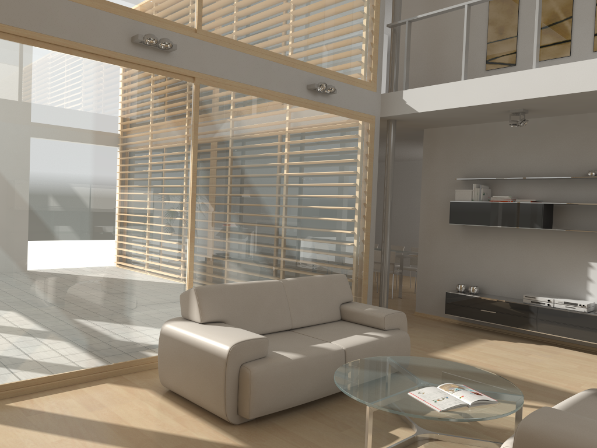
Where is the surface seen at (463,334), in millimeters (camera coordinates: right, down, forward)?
(2053, 1372, 6421)

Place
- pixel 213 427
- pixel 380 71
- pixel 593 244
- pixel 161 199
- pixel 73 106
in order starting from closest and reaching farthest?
pixel 213 427, pixel 73 106, pixel 161 199, pixel 593 244, pixel 380 71

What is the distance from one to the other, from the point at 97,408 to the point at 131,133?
219 cm

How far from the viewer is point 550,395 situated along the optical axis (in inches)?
171

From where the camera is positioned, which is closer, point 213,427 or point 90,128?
point 213,427

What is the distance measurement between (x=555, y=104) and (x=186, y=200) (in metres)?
4.00

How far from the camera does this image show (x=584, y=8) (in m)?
5.95

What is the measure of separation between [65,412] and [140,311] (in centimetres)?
111

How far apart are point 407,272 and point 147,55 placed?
9.02 m

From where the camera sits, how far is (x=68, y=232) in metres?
4.07

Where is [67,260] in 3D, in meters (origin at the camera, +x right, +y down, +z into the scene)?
(-1.82, 0.29, 4.08)

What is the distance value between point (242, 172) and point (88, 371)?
2.28 m

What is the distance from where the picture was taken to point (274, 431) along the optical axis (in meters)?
3.41

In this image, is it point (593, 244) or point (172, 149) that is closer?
point (172, 149)

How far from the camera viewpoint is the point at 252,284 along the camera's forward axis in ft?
14.2

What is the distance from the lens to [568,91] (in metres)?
5.04

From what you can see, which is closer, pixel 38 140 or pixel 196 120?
pixel 38 140

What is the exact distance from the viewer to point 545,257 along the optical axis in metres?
6.24

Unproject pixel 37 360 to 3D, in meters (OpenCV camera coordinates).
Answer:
(-2.00, 1.05, 3.96)

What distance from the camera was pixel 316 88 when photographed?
5723 millimetres

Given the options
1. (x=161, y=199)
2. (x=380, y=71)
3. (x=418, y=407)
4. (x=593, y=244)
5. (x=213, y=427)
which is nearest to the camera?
(x=418, y=407)

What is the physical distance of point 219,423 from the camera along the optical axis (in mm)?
3513

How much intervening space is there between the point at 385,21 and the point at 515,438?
32.3ft
